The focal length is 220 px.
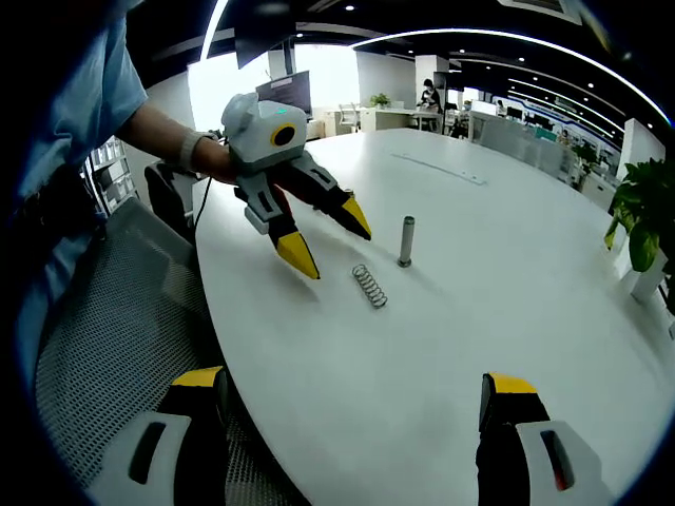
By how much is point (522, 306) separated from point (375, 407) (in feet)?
0.62

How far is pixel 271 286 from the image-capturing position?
0.24 meters

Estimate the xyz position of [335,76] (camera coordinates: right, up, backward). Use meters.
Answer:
(-0.246, 3.919, -3.300)

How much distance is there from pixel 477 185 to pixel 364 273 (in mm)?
400

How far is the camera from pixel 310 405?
0.477 ft

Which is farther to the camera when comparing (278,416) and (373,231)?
(373,231)

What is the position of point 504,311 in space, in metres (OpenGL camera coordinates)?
(0.164, -0.045, -0.190)

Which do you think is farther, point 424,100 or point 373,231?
point 424,100

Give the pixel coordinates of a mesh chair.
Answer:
(117, 328)

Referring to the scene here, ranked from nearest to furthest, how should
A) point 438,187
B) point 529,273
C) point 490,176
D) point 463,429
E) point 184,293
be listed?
point 463,429
point 529,273
point 184,293
point 438,187
point 490,176

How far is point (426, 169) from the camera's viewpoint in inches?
19.87

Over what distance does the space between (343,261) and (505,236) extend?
255 millimetres

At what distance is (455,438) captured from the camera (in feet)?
0.37

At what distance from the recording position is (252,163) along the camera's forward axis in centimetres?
18.4

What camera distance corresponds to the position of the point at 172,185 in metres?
0.86

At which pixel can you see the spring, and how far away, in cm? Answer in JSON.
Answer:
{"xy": [369, 286], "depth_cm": 22.3}

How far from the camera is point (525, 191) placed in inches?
16.81

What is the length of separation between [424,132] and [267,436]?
1.33 m

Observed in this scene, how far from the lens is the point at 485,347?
0.17 meters
